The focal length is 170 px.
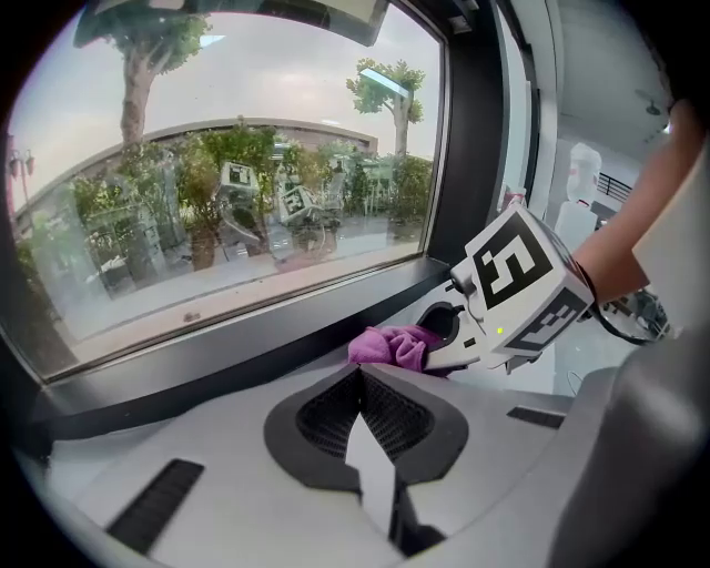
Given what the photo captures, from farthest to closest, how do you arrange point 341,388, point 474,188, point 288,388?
point 474,188 > point 288,388 > point 341,388

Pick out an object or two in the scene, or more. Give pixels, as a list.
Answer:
- glass (223, 145)

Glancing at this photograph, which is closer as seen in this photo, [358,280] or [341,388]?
[341,388]

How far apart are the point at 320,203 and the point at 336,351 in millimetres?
209

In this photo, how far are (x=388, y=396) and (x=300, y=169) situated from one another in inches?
9.83

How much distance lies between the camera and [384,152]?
243 millimetres

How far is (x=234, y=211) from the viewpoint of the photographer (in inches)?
6.42

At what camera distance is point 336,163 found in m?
0.21

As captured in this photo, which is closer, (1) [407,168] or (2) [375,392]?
(2) [375,392]

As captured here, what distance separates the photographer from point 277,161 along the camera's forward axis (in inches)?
6.55

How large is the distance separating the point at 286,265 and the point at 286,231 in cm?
5.0

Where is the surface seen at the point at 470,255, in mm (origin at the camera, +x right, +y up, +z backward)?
(94, 22, -121)

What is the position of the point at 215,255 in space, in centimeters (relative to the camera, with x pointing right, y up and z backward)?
(-17.2, 3.3, -16.9)

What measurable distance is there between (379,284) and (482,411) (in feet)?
0.77

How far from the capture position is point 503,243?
0.09m

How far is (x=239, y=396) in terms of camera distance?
14.7 cm

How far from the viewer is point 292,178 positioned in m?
0.19

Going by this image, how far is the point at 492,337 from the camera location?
0.08 meters
